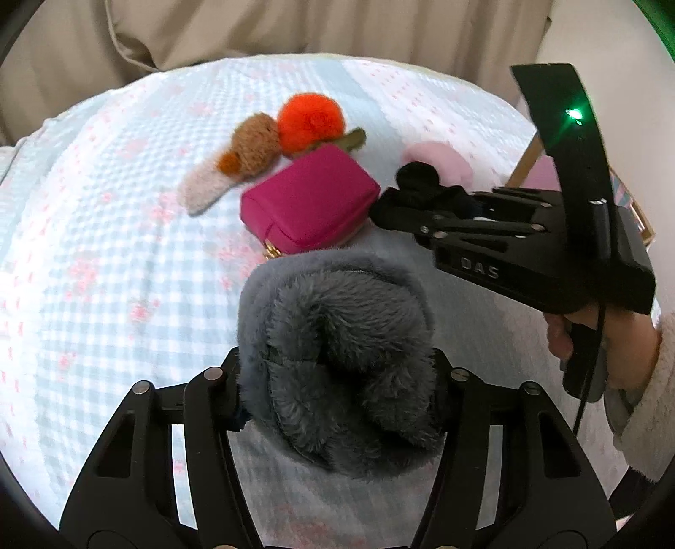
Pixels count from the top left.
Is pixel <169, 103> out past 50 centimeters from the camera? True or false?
False.
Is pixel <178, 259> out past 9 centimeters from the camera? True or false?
True.
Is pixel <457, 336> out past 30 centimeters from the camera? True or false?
False.
